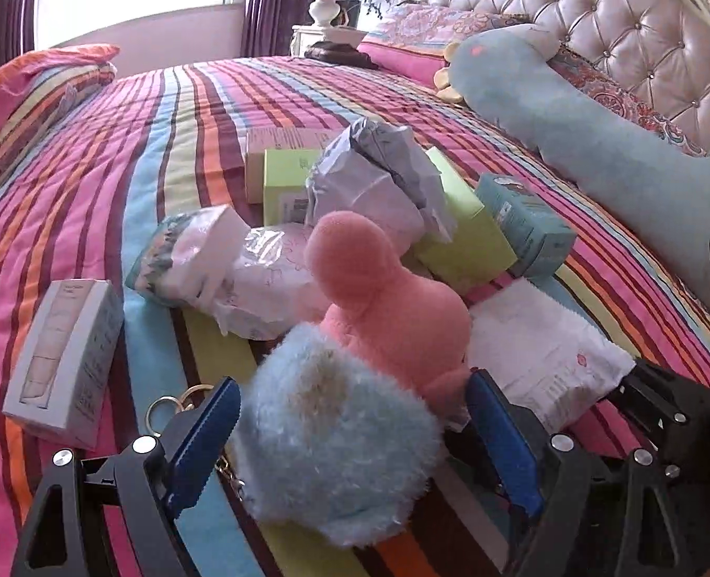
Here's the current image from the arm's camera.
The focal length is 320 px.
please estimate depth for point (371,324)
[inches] It's 4.0in away.
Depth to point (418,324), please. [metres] Looks like 0.099m.
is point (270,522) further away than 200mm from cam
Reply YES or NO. NO
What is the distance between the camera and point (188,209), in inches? Looks like 8.8in.
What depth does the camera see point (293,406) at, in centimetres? The camera is 9.0cm from point (293,406).
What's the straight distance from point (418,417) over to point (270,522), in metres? Close to 0.076m.
